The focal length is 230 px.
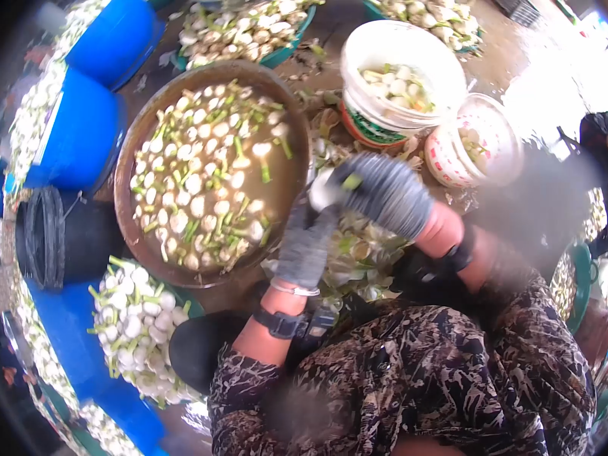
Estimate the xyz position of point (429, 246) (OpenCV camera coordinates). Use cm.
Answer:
(15.1, 2.2, 25.2)

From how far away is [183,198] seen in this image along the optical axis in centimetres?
58.1

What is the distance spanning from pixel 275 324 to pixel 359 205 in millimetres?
180

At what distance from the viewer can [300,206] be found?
1.061 feet

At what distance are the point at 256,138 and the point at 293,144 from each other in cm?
10.6

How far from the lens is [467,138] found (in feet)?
1.848

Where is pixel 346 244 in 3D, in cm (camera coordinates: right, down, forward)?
(10.2, 4.0, 55.8)

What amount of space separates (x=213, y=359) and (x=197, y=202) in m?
0.417

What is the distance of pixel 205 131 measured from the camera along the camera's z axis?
58.3cm

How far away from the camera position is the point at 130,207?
0.603 m

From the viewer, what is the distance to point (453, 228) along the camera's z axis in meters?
0.241

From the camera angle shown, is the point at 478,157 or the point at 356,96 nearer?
the point at 356,96

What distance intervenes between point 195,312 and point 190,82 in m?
0.770

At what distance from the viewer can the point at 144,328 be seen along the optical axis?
0.517 m

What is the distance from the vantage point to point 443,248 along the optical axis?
9.57 inches

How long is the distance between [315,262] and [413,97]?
582mm

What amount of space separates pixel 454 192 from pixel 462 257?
1.878 feet

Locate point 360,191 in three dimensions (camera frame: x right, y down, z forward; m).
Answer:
(0.064, -0.042, 0.260)

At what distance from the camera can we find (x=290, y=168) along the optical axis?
0.560 m
